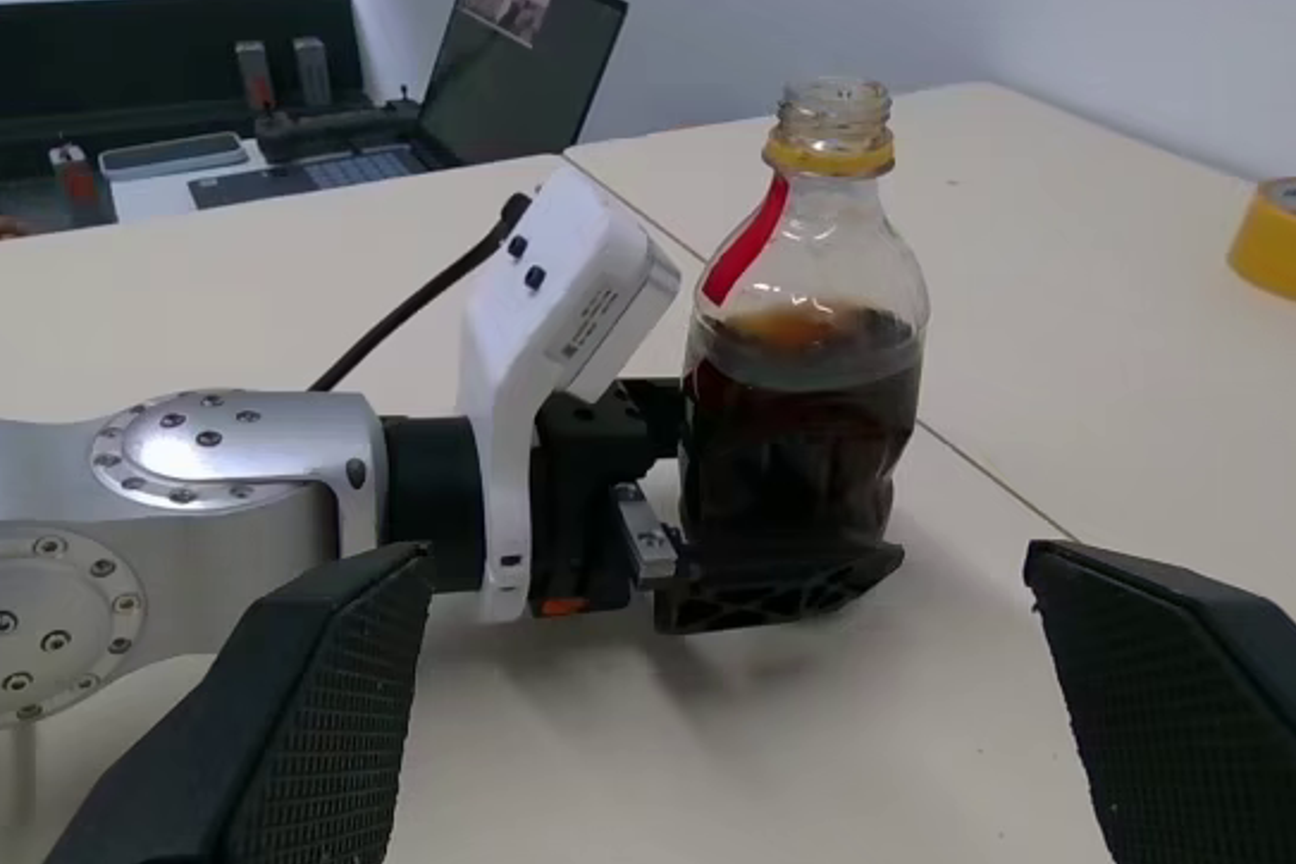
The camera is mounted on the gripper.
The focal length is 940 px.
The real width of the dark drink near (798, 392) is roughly 0.061 m.
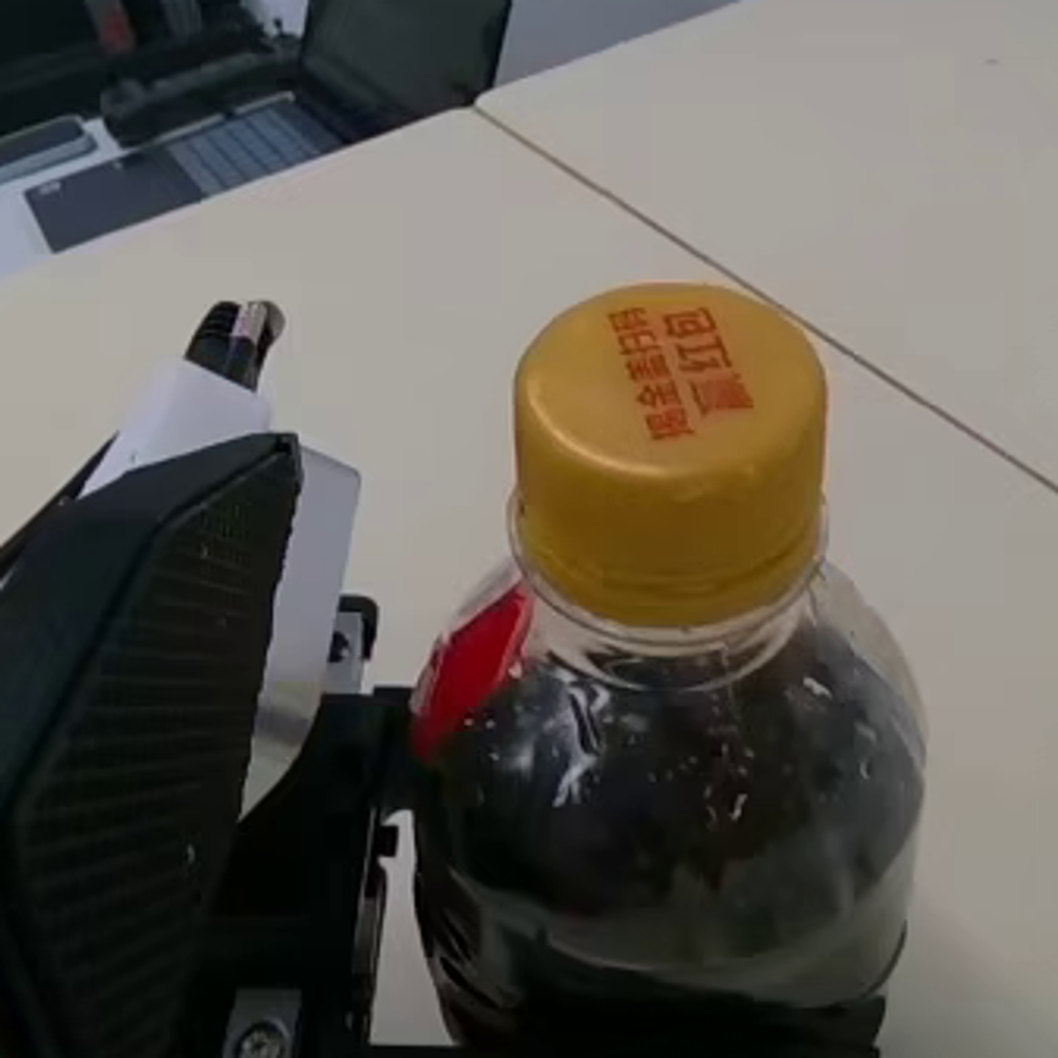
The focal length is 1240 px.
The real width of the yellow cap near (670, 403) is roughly 0.026 m.
